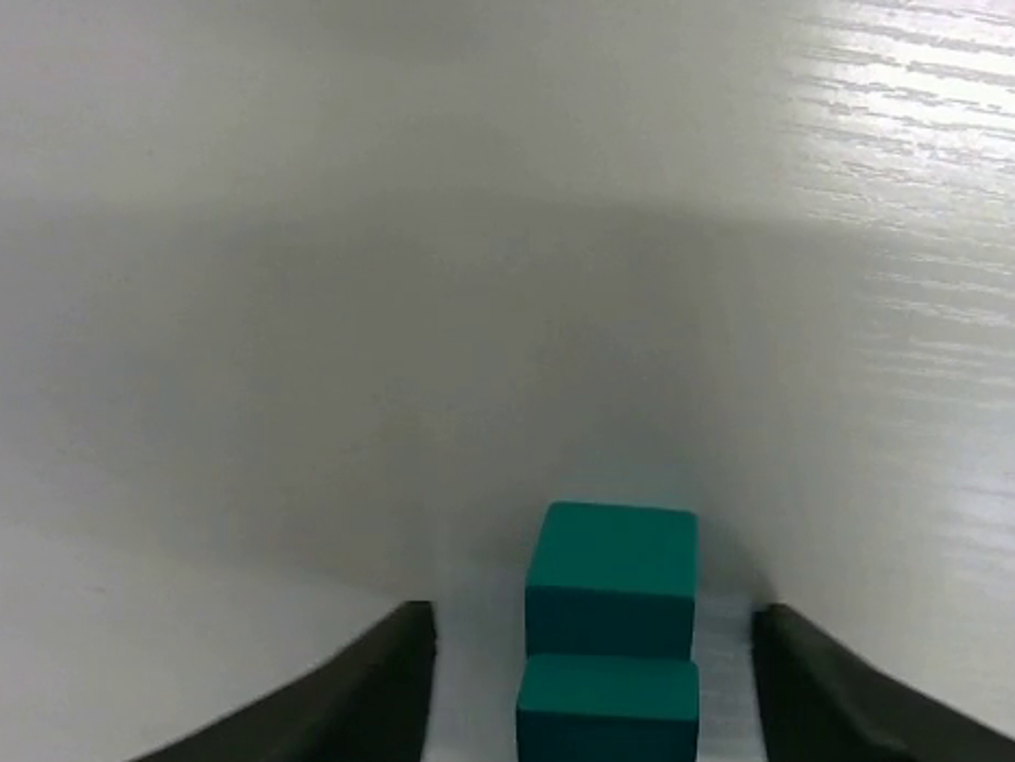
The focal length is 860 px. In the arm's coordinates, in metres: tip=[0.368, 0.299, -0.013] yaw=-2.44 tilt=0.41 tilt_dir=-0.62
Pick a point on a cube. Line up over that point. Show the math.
Cube: at (610, 578)
Going straight down, the gripper lands at: (594, 616)
Offset right in the picture ≈ 0.005 m
Offset up in the picture ≈ 0.020 m
Picture right, in the arm's axes = (cos(yaw), sin(yaw)) = (cos(-2.44), sin(-2.44)) = (-0.764, -0.645)
Picture up, in the arm's axes = (-sin(yaw), cos(yaw)) = (0.645, -0.764)
Move = offset right × picture right + offset up × picture up = 0.005 × (-0.764, -0.645) + 0.020 × (0.645, -0.764) = (0.009, -0.019) m
Target = tip + move = (0.368, 0.299) + (0.009, -0.019) = (0.377, 0.280) m
Length of the move = √(0.009² + (-0.019)²) = 0.021 m
Lined up before moving (within 0.02 m)? 0.021 ≥ 0.02, so no
